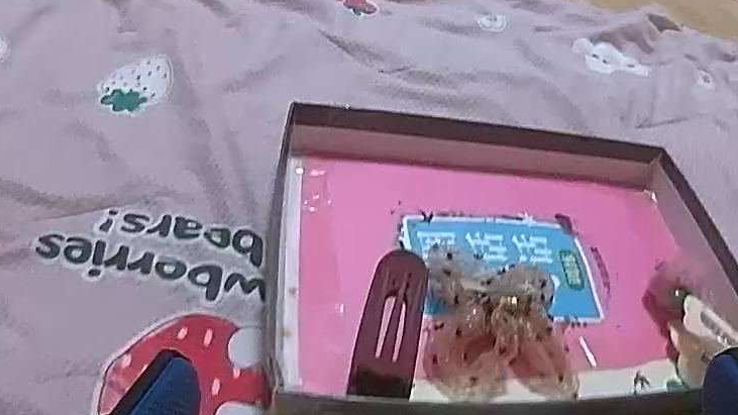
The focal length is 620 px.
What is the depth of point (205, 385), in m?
0.282
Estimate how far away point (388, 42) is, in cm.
56.9
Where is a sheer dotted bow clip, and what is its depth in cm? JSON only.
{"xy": [498, 332], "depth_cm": 32.2}
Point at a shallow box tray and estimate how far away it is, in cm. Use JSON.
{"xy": [707, 233], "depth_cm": 43.6}
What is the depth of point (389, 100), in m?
0.503
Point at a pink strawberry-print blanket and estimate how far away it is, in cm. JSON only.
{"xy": [44, 151], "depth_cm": 35.7}
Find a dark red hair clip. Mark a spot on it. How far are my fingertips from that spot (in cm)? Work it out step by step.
Where the fingertips would meet: pixel (445, 350), depth ≈ 13.1 cm
Dark red hair clip: pixel (390, 332), depth ≈ 32.6 cm
Ahead = object depth − fingertip depth = 32.6 − 13.1 = 19.5 cm
Right of the fingertips ≈ -3.0 cm
Down from the fingertips ≈ 4.2 cm
Straight-line distance = √(ahead² + right² + down²) = √(19.5² + (-3.0)² + 4.2²) = 20.2 cm
